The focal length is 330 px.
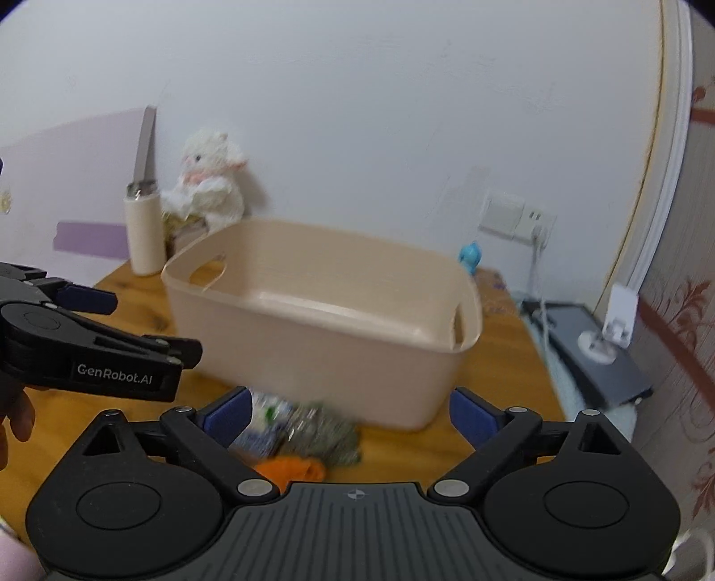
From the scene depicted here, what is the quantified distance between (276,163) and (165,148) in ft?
1.00

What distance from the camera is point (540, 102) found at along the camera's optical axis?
50.5cm

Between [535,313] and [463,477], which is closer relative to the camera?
[463,477]

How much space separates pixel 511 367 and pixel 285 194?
0.57 metres

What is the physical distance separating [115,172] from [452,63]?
2.607 ft

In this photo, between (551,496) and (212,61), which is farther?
(212,61)

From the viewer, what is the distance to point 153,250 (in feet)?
1.57

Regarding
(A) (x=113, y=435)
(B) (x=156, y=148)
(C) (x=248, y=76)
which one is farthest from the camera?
(B) (x=156, y=148)

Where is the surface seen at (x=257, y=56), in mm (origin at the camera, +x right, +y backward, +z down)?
(-201, -525, -536)

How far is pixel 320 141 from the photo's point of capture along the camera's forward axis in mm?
621

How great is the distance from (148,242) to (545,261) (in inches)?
32.18

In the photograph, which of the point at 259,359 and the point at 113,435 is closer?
the point at 113,435

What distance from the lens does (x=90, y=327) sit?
0.411 feet

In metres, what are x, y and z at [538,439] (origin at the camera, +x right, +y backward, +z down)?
(0.052, -0.079, 0.035)

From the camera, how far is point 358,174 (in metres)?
0.65

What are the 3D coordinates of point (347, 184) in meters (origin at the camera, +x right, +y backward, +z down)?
(-0.012, -0.667, -0.271)

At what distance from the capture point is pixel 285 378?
289 mm

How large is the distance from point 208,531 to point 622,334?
68.0 centimetres

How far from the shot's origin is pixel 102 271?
71.0 centimetres

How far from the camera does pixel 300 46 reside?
1.674 ft

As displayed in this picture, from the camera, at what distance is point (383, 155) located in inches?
24.59

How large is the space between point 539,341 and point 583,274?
0.874ft

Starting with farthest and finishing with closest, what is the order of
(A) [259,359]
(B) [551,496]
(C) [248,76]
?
(C) [248,76], (A) [259,359], (B) [551,496]
